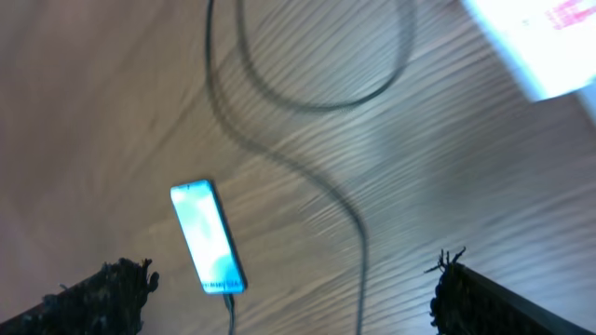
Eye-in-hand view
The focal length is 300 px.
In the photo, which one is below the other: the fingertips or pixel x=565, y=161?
The fingertips.
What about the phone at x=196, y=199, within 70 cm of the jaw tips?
Yes.
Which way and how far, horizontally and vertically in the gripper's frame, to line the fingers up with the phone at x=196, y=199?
13.4 cm to the left, 13.6 cm down.
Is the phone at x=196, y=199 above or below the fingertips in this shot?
Above.
